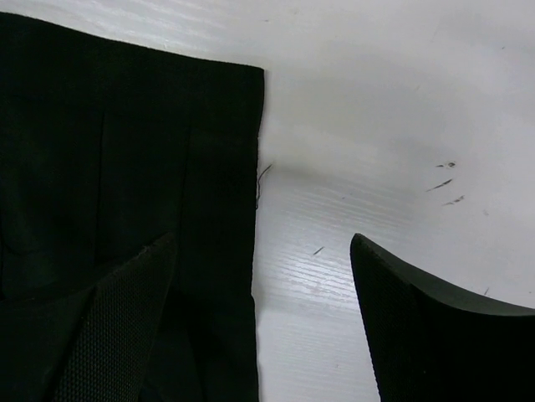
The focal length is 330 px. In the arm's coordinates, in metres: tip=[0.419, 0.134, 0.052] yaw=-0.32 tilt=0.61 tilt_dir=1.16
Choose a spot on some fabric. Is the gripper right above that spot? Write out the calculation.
Fabric: pixel (129, 141)
Spot straight below the gripper: (261, 215)
Gap right in the image ≈ -0.064 m
Gap up in the image ≈ 0.043 m
Image right, in the arm's axes = (cos(yaw), sin(yaw)) = (cos(-0.32), sin(-0.32)) = (0.949, -0.315)
Image up, in the arm's axes = (-sin(yaw), cos(yaw)) = (0.315, 0.949)
Move = gap right * image right + gap up * image up = -0.064 * (0.949, -0.315) + 0.043 * (0.315, 0.949) = (-0.047, 0.061) m
New position = tip + move = (0.419, 0.134) + (-0.047, 0.061) = (0.372, 0.195) m
Length of the move = sqrt((-0.047)^2 + 0.061^2) = 0.077 m
Lined up (within 0.02 m)? 0.077 >= 0.02, so no
